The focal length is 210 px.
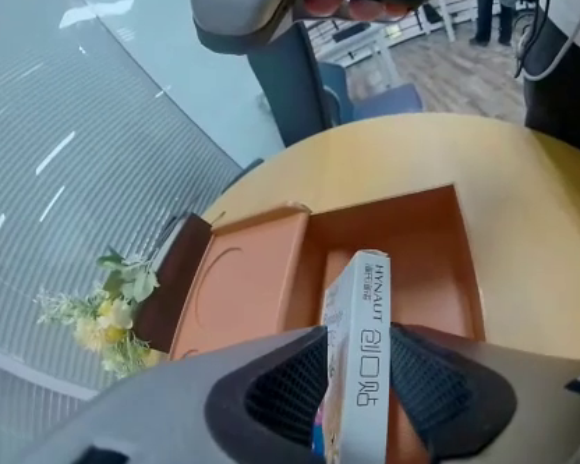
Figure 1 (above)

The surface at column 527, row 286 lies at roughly 3 in from the camera.
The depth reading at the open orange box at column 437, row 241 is 6 in.
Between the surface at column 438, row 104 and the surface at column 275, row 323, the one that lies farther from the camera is the surface at column 438, row 104.
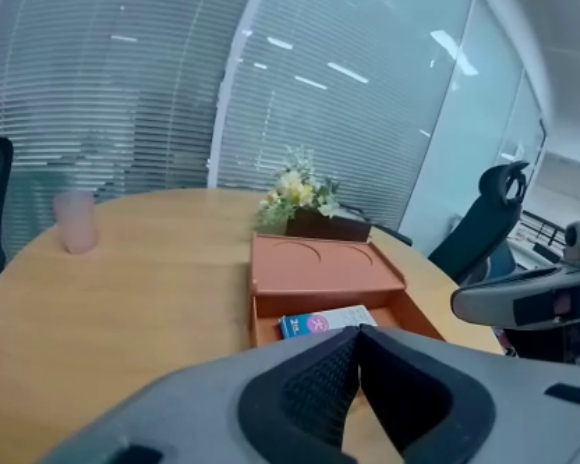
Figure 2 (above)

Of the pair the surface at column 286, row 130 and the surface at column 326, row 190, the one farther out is the surface at column 286, row 130.
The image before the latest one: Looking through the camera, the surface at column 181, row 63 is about 36 in away.
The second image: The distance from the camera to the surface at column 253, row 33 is 23 in.
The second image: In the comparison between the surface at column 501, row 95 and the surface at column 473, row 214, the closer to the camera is the surface at column 473, row 214.
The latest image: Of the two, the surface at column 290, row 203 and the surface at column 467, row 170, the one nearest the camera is the surface at column 290, row 203.
